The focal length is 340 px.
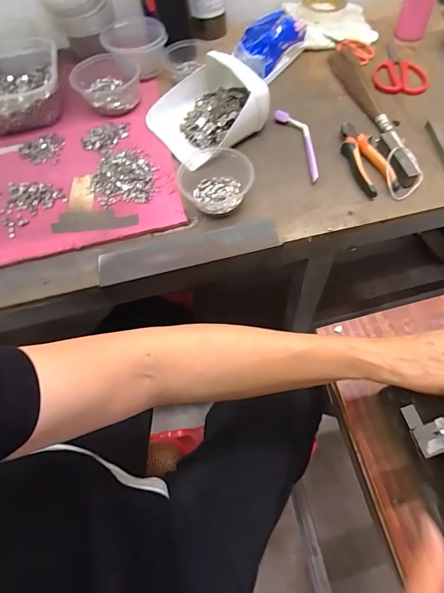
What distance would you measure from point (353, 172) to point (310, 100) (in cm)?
18.5

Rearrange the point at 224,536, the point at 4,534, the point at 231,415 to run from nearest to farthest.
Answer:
the point at 4,534 → the point at 224,536 → the point at 231,415

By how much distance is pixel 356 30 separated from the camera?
2.100 ft

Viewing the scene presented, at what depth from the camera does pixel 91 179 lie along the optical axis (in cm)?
53.3

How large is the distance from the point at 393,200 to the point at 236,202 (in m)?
0.237

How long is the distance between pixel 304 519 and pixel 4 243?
2.617 ft

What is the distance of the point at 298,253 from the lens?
1.665 ft

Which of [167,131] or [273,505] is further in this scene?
[167,131]

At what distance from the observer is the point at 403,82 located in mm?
573

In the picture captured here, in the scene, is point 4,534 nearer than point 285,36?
Yes

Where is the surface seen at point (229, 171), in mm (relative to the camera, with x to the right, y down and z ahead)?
(13, -192, 504)

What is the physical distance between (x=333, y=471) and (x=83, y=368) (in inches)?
36.71

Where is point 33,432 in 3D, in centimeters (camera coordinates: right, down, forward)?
(-12.7, 8.9, 26.2)

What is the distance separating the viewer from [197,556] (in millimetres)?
426

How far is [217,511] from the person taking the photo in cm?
44.1

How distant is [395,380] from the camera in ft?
0.955

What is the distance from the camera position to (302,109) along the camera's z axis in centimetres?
56.9

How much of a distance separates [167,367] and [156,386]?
2.3 centimetres

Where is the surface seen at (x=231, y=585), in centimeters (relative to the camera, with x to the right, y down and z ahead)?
(1.5, 32.6, 44.0)

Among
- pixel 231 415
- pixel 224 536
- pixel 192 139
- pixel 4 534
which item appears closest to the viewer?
pixel 4 534

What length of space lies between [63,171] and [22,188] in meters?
0.062

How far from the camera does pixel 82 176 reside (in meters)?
0.538

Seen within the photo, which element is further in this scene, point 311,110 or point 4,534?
point 311,110
